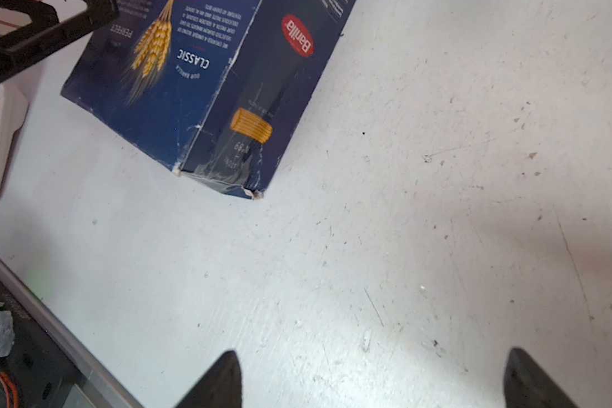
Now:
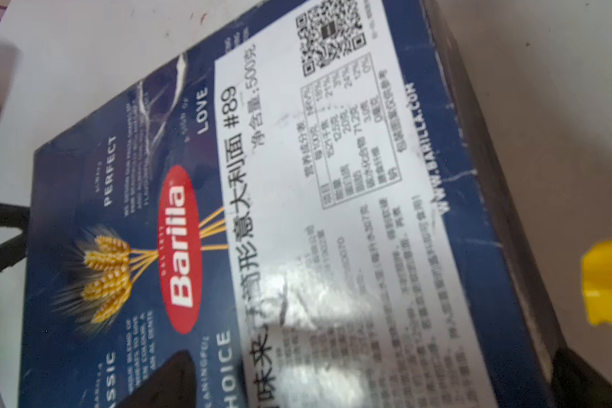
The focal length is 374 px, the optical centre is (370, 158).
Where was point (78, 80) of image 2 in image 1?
hidden
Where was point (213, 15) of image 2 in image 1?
out of view
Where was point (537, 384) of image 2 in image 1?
moved
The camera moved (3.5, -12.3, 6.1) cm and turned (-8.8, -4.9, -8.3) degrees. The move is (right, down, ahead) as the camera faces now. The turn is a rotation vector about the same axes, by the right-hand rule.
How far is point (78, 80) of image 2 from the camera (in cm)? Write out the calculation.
Same point in image 1: hidden, so can't triangulate
Estimated depth ≈ 30.9 cm
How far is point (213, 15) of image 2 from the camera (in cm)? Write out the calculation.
Same point in image 1: out of view, so can't triangulate
Estimated depth ≈ 25.3 cm
